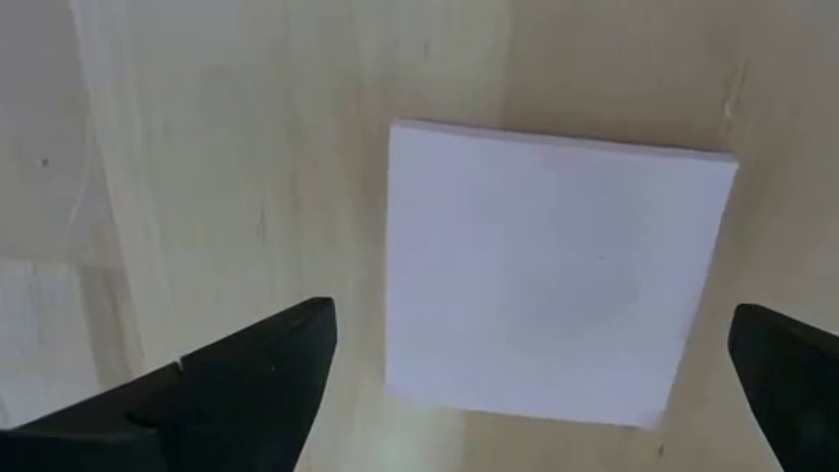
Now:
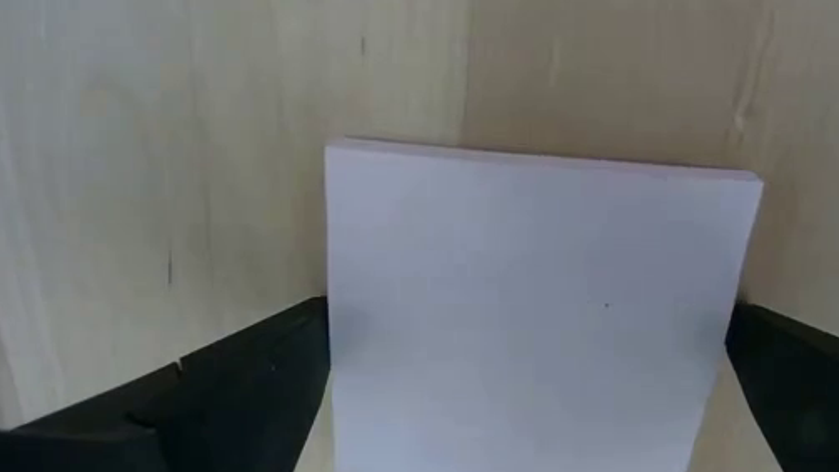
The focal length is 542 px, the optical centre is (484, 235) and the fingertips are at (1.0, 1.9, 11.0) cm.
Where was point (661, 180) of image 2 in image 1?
[655, 162]
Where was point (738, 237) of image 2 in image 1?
[714, 211]
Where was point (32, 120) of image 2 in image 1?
[162, 106]
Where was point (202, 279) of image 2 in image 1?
[288, 235]
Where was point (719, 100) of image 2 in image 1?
[711, 95]
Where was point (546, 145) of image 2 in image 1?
[569, 125]
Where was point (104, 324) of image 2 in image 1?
[208, 272]
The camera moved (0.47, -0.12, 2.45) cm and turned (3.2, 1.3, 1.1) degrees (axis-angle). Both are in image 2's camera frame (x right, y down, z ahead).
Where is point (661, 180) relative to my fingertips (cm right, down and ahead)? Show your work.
Same point in image 1: (655, 162)
Lens distortion: small, but the shift is too small to rely on once the turn is undone
Depth ≈ 9.0 cm
Right of the camera = (x − centre x) × depth ÷ focal length = (661 − 484) × 9.0 ÷ 542 = 2.9 cm
Down from the camera = (y − centre y) × depth ÷ focal length = (180 − 235) × 9.0 ÷ 542 = -0.9 cm
Offset = (right, down, depth) − fingertips = (2.9, -0.9, 9.0) − (1.0, 1.9, 11.0) = (1.9, -2.8, -2.0) cm
Between the fingers? no
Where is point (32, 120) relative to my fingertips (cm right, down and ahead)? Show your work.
Same point in image 1: (162, 106)
Lens distortion: small
With the camera's turn undone = (162, 106) rotated by (-3.2, -1.3, -1.1) degrees = (147, 142)
Disparity in x = 147 − 32 = 115 px
Pixels from centre = 147 − 484 = -337 px
Depth = (focal length × move right − pixels from centre × move ahead) ÷ disparity = (542 × 0.47 − (-337) × 2.45) ÷ 115 = (254.74 − (-825.65)) ÷ 115 = 1080.39 ÷ 115 = 9.4 cm
Right of the camera ≈ -8.0 cm
Down from the camera ≈ -2.0 cm
Offset = (right, down, depth) − fingertips = (-8.0, -2.0, 9.4) − (1.0, 1.9, 11.0) = (-9.0, -3.9, -1.6) cm
Between the fingers? no
